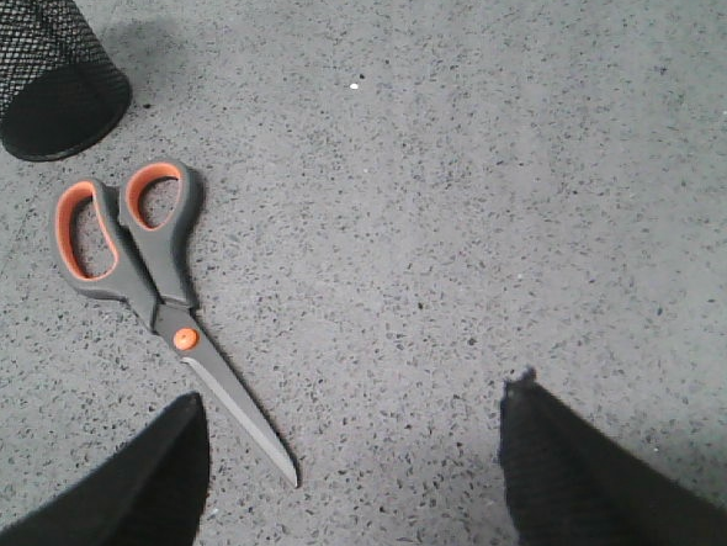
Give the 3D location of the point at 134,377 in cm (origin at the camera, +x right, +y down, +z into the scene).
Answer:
(-10.2, 4.7, 26.9)

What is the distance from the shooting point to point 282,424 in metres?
0.25

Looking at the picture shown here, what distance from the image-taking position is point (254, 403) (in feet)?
0.82

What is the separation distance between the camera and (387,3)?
381 millimetres

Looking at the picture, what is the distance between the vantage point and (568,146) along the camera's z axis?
11.66 inches

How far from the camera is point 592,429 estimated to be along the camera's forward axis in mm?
94

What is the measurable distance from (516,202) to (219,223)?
14.8cm

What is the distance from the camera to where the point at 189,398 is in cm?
10.9

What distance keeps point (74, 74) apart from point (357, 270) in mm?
201

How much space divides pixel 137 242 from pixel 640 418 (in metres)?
0.23

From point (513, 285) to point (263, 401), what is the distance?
11.7 cm

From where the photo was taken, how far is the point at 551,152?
11.64 inches

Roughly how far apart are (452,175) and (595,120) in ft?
0.25

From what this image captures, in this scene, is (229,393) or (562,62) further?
(562,62)

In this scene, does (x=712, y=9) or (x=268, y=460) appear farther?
(x=712, y=9)

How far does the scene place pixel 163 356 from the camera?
0.27m

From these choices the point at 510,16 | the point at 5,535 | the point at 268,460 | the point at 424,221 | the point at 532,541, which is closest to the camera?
the point at 5,535

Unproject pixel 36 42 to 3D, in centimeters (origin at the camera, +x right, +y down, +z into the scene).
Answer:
(-16.9, -11.9, 31.2)

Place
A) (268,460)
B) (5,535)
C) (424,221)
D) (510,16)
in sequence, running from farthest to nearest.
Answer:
(510,16) > (424,221) > (268,460) > (5,535)

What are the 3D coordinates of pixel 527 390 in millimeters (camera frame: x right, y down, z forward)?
(30, 21, 110)

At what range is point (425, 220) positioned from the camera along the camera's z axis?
0.29 meters

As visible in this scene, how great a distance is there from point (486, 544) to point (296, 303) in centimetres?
12.5

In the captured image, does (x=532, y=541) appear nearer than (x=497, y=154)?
Yes
